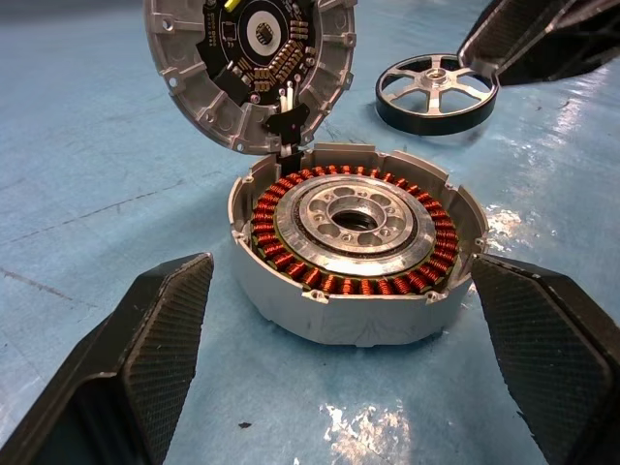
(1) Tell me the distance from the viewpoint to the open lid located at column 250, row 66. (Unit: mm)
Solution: 142 mm
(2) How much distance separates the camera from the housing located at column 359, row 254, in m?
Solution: 0.127 m
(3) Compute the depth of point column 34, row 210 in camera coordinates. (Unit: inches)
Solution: 6.4 in
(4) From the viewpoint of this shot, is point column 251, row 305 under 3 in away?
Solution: no
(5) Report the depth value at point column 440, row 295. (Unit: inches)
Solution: 4.4 in
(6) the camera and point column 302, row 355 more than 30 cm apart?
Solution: no
